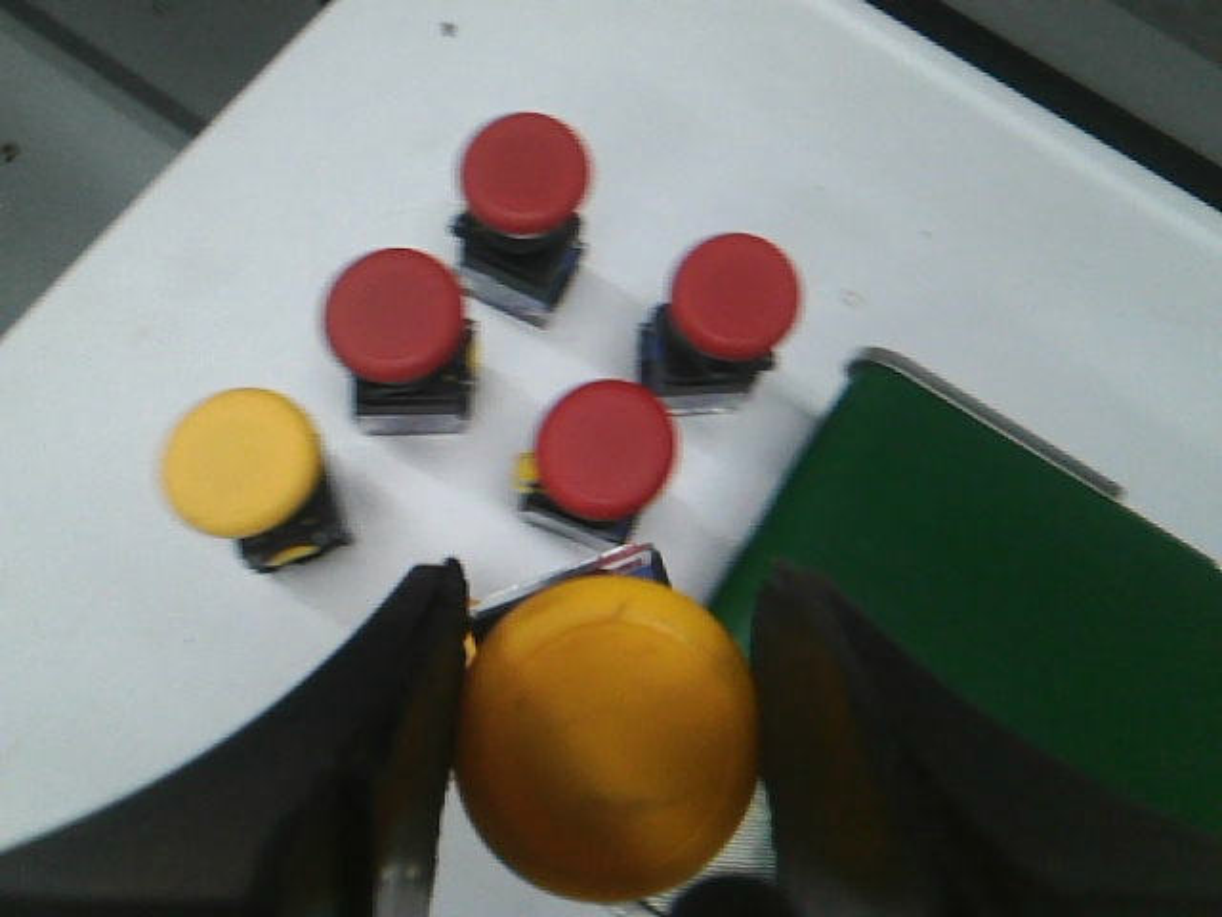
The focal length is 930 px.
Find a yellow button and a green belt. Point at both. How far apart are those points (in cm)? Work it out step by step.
Yellow button: at (608, 736), depth ~ 11.0 cm
Green belt: at (991, 574), depth ~ 24.9 cm
Gap in the image plane ~ 10.1 cm
Depth gap = 24.9 - 11.0 = 13.9 cm
Distance = sqrt(gap in the image plane**2 + depth gap**2) = sqrt(10.1**2 + 13.9**2) = 17.2 cm
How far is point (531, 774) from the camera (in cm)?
11.0
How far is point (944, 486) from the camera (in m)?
0.254
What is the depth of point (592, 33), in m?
0.368
